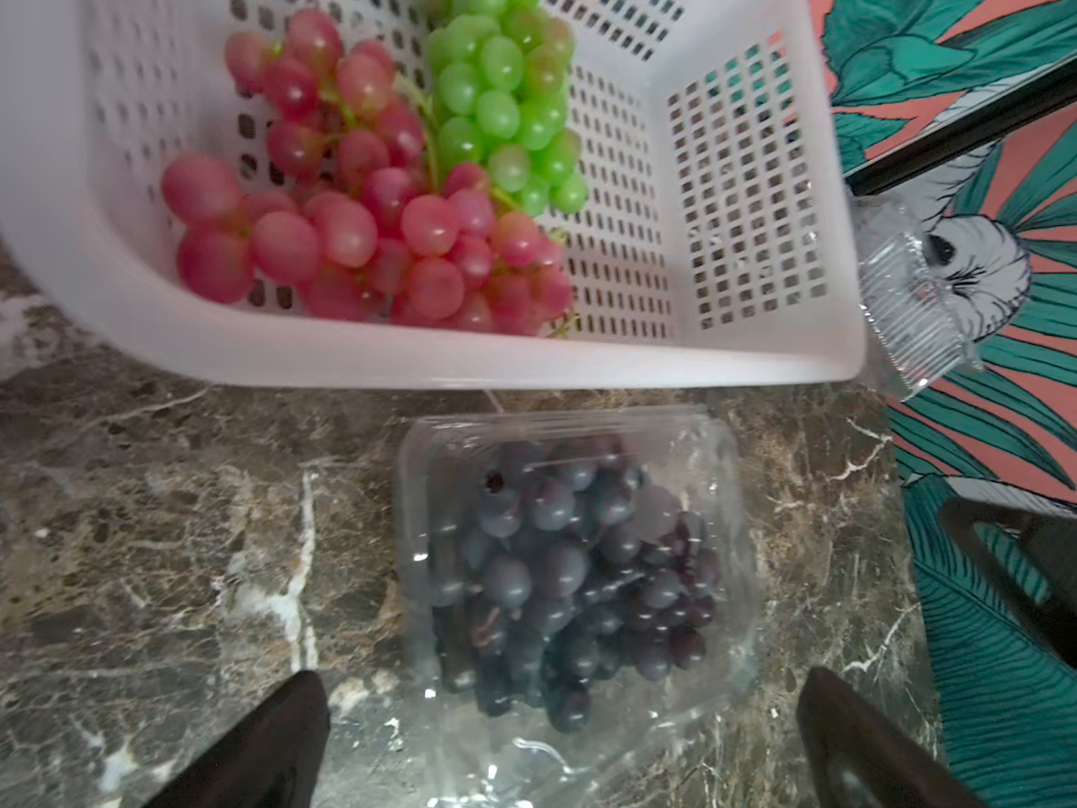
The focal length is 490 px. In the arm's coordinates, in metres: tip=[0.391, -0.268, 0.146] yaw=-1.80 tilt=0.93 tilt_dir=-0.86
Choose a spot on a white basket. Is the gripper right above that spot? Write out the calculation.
White basket: pixel (711, 236)
Spot straight below the gripper: (358, 618)
Offset right in the image ~ 0.203 m
Offset up in the image ~ 0.220 m
Image right, in the arm's axes = (cos(yaw), sin(yaw)) = (cos(-1.80), sin(-1.80)) = (-0.227, -0.974)
Image up, in the arm's axes = (-sin(yaw), cos(yaw)) = (0.974, -0.227)
Move = offset right * image right + offset up * image up = 0.203 * (-0.227, -0.974) + 0.220 * (0.974, -0.227) = (0.168, -0.248) m
Target = tip + move = (0.391, -0.268) + (0.168, -0.248) = (0.559, -0.516) m
Distance to move = sqrt(0.168**2 + (-0.248)**2) = 0.300 m
Lined up (within 0.02 m)? 0.300 >= 0.02, so no
